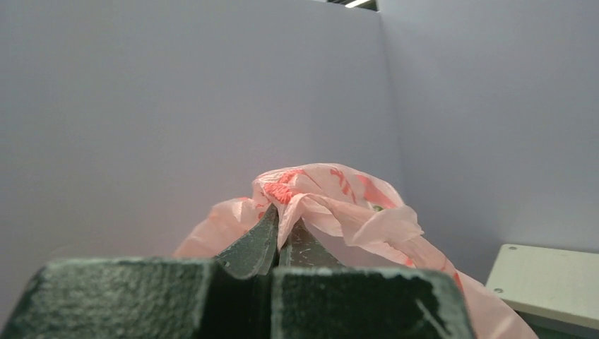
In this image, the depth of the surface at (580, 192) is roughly 53.1 centimeters.
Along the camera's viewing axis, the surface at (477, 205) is 64.6 centimeters out.
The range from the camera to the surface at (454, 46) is 59.8 centimeters.
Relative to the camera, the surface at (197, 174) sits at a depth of 37.3 centimeters.
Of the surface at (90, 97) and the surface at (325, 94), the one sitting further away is the surface at (325, 94).
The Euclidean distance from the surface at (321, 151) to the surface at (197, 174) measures 23.0 centimeters.
